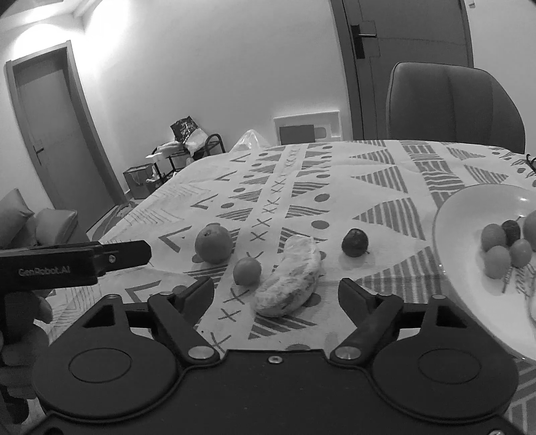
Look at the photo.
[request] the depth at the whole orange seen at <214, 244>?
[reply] The whole orange seen at <214, 244> sits 23.5 cm from the camera.
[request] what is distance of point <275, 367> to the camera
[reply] The range from the camera to point <275, 367> is 5.2 cm.
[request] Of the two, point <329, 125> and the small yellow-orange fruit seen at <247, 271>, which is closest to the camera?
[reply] Measured from the camera, the closer of point <329, 125> and the small yellow-orange fruit seen at <247, 271> is the small yellow-orange fruit seen at <247, 271>.
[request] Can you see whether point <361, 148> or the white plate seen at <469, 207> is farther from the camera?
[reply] As for point <361, 148> and the white plate seen at <469, 207>, the farther away is point <361, 148>.
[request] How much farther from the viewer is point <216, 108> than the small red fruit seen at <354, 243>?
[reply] The additional distance from the camera to point <216, 108>, beyond the small red fruit seen at <354, 243>, is 150.9 cm.
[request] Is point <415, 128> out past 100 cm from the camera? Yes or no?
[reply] no
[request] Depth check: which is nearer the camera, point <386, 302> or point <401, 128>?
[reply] The nearer to the camera, of point <386, 302> and point <401, 128>, is point <386, 302>.
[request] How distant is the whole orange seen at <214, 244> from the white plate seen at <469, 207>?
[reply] The vector from the white plate seen at <469, 207> to the whole orange seen at <214, 244> has a length of 25.3 cm.
